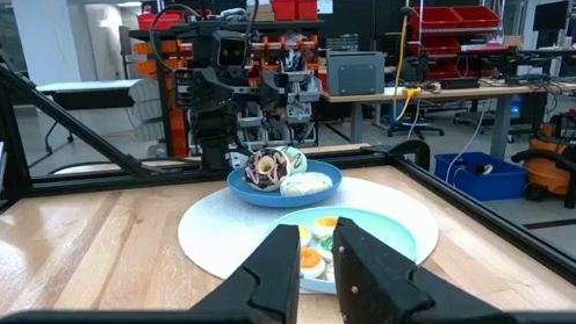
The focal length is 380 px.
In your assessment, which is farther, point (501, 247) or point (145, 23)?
point (145, 23)

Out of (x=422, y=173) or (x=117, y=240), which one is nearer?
(x=117, y=240)

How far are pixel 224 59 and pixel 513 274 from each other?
0.47 meters

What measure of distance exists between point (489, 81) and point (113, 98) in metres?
3.22

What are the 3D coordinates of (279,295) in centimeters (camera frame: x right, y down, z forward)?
(-0.1, 2.2, 6.2)

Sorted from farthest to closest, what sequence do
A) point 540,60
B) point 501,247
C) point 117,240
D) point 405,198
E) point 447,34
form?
point 447,34 > point 540,60 > point 405,198 > point 117,240 > point 501,247

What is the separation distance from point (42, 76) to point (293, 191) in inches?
202.30

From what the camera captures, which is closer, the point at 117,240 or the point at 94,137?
the point at 117,240

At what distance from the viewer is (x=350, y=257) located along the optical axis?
0.09 metres

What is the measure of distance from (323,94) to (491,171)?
132.1 cm

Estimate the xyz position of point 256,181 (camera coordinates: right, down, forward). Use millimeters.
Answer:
(-53, 33, 620)

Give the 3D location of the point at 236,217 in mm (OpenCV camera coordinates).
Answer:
(-78, 84, 561)

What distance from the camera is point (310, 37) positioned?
7.277 feet

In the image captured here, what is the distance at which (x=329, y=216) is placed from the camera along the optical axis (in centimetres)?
52.4

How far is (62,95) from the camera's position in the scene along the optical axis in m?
3.70

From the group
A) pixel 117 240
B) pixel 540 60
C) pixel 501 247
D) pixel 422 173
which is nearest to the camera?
pixel 501 247

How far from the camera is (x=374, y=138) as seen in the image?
11.197 feet

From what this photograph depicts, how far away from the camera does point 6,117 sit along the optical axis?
2.060 feet

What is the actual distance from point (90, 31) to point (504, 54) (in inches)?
180.31

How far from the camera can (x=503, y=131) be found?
2.84 metres

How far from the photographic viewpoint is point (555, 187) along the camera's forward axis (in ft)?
7.97

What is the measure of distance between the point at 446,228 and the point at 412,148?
0.31 metres

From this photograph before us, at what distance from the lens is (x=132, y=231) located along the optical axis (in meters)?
0.53
